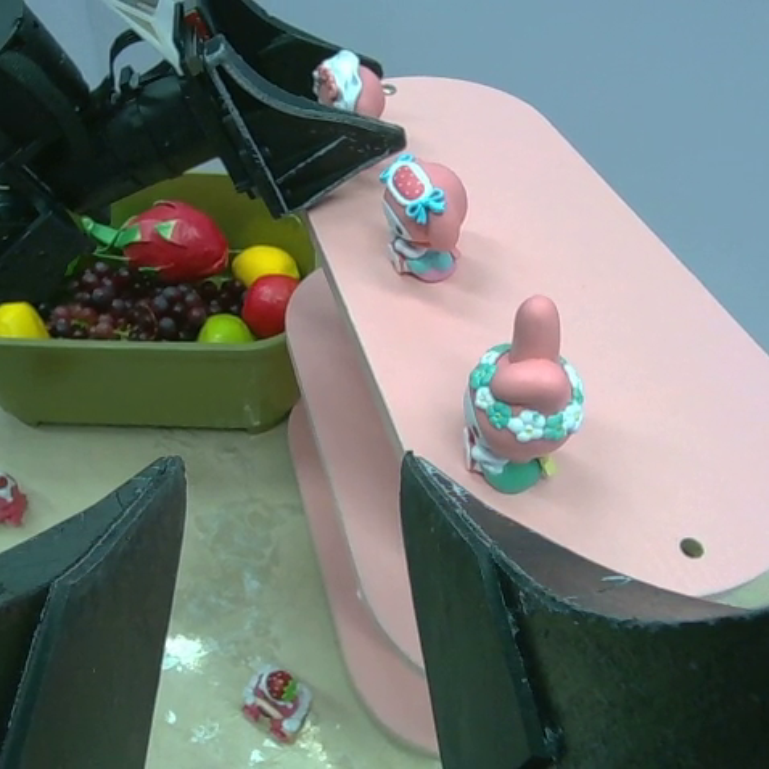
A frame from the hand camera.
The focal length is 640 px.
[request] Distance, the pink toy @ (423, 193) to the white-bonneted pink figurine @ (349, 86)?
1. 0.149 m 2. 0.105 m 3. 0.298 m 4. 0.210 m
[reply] 2
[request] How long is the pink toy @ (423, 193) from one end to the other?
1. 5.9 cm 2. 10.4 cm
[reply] 1
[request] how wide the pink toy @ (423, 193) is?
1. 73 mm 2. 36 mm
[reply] 2
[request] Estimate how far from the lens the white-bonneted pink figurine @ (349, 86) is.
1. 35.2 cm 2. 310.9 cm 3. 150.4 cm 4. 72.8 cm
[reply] 1
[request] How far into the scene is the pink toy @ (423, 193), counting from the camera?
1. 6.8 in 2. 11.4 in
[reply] 2
